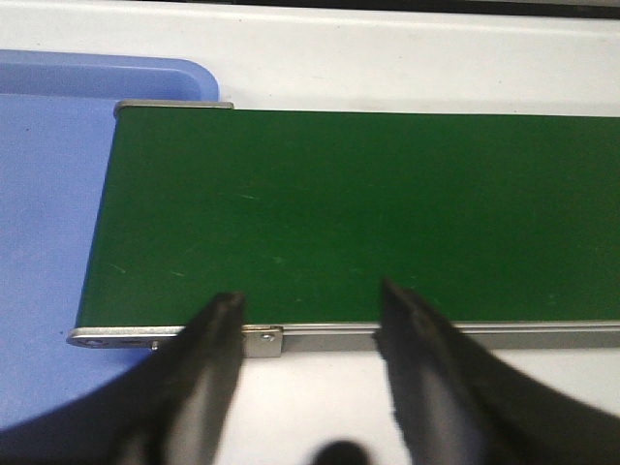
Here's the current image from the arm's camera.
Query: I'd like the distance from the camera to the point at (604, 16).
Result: 20.0 inches
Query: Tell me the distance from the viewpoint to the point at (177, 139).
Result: 12.3 inches
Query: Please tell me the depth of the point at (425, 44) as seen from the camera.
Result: 18.5 inches
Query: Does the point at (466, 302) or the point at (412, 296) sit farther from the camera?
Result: the point at (466, 302)
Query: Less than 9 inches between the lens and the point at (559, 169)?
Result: no
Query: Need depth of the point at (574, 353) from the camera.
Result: 13.0 inches
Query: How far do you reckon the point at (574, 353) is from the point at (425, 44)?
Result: 12.0 inches
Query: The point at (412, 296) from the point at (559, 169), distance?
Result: 10.3 inches
